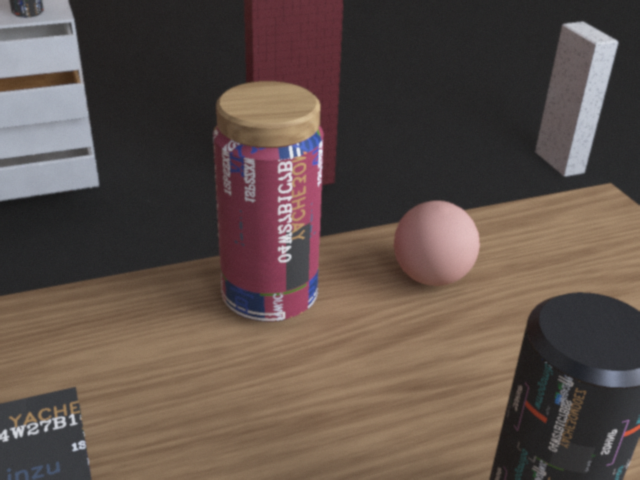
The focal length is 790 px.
The depth gap between point column 620, row 437 and the farther jar @ column 268, row 198 is 5.6 inches.
The depth gap between the ball @ column 436, row 243 and the farther point column 22, row 108 is 56.0 inches.
The depth gap between point column 635, row 466 and the farther point column 421, row 213 is 3.8 inches.
The depth of point column 234, row 124 is 16.6 inches.
